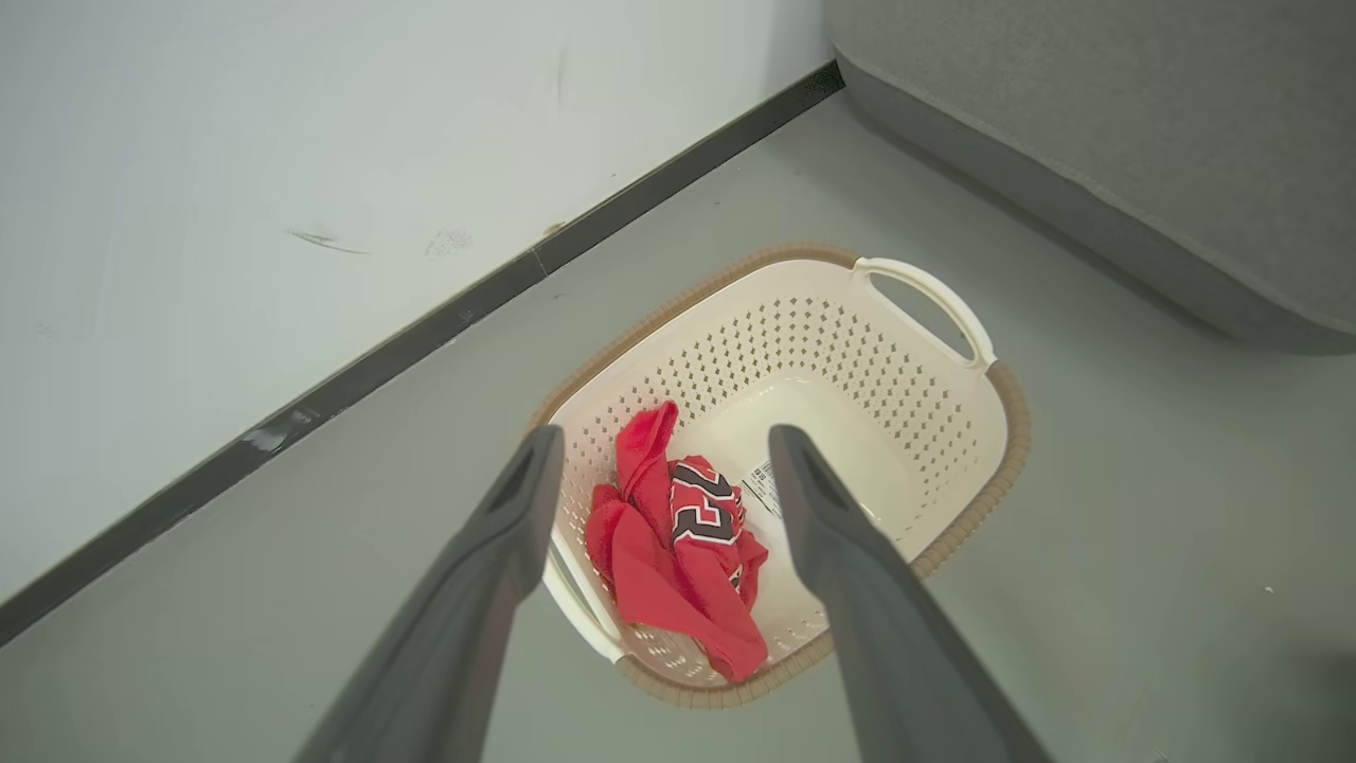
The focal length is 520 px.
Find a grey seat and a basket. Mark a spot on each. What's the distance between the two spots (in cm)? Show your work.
Grey seat: pixel (1151, 114), depth ≈ 35.1 cm
Basket: pixel (784, 345), depth ≈ 47.9 cm
Offset across the image ≈ 28.5 cm
Depth offset = 47.9 - 35.1 = 12.8 cm
Straight-line distance = √(offset across the image² + depth offset²) = √(28.5² + 12.8²) = 31.2 cm
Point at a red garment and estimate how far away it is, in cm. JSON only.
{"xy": [675, 554], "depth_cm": 35.8}
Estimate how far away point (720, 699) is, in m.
0.254
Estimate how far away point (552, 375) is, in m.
0.564
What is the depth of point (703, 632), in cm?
27.2
